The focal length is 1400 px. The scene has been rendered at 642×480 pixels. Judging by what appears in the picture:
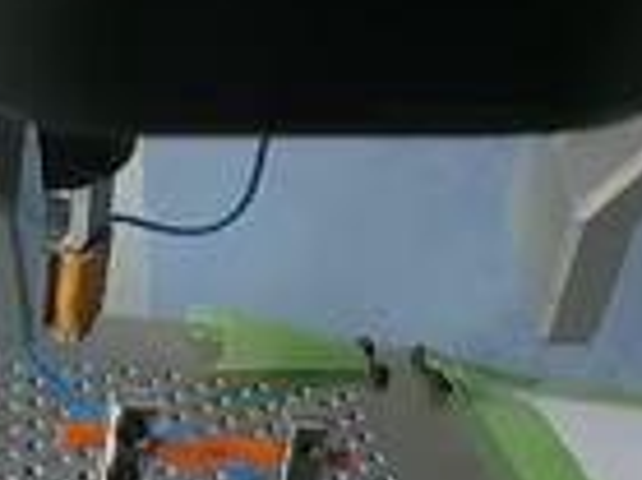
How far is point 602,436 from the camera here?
2.173 ft

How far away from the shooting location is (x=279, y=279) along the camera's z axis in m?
0.79

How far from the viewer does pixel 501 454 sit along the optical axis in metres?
0.61

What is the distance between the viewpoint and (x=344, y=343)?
0.69 meters

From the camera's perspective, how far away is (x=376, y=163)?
916 mm

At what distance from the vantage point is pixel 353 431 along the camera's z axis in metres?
0.60

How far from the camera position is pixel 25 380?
0.58 metres

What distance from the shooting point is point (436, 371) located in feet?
2.23

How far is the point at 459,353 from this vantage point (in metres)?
0.75
